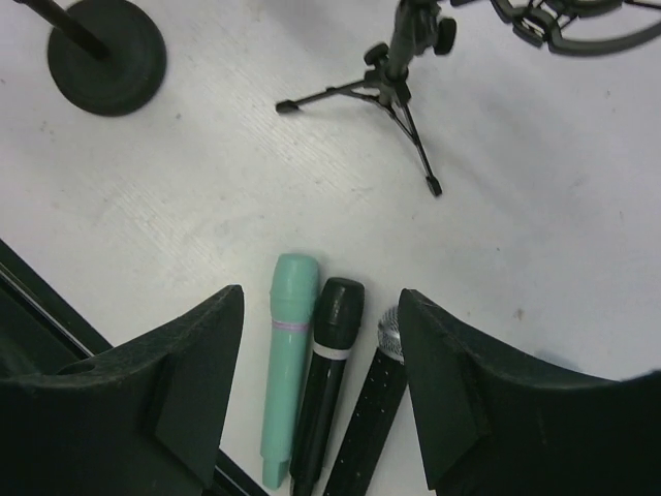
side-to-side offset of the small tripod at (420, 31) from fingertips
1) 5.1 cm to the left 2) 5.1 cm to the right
2
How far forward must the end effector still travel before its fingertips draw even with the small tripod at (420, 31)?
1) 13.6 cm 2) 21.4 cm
1
